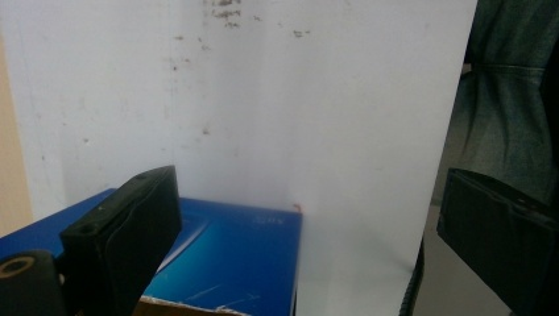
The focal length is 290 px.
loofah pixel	Not in this picture.
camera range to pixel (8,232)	41 centimetres.
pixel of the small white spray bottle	Not in the image.
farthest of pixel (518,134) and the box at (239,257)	Pixel (518,134).
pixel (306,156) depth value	32 centimetres.
